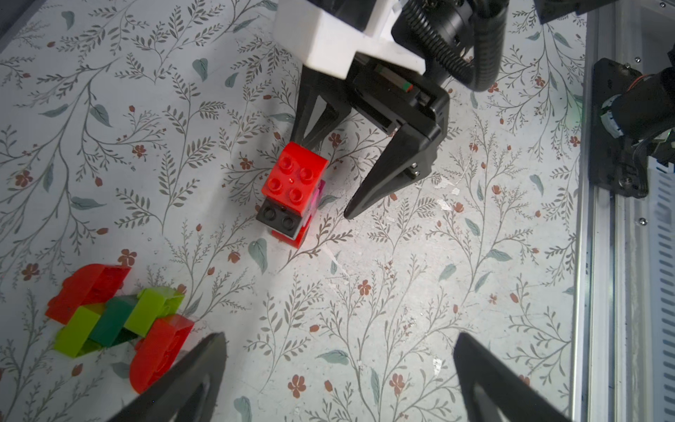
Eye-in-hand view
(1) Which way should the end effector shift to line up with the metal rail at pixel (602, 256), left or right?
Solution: right
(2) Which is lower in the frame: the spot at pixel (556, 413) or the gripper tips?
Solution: the spot at pixel (556, 413)
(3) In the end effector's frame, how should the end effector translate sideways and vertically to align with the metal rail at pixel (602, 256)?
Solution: 0.323 m to the right, 0.087 m down
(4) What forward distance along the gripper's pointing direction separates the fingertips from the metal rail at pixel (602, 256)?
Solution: 0.169 m
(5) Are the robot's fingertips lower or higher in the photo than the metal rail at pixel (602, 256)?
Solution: lower
